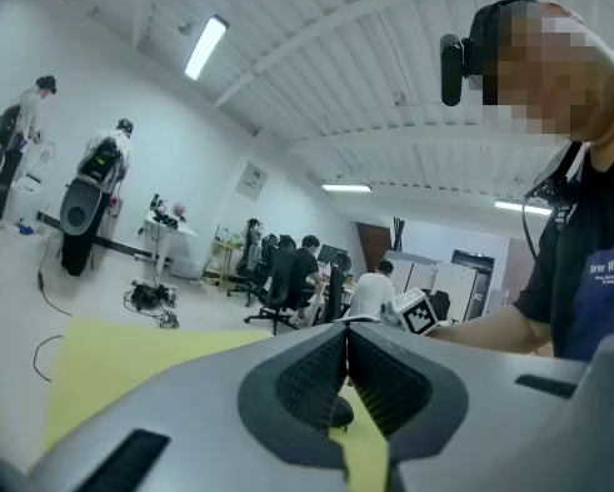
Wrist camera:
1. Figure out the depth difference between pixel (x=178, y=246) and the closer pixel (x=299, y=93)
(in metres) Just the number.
0.88
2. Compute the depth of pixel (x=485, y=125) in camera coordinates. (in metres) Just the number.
1.22
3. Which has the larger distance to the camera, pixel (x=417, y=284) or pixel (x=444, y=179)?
pixel (x=417, y=284)
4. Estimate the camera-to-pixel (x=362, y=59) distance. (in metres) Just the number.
1.29
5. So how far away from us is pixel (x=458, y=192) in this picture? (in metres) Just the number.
2.62
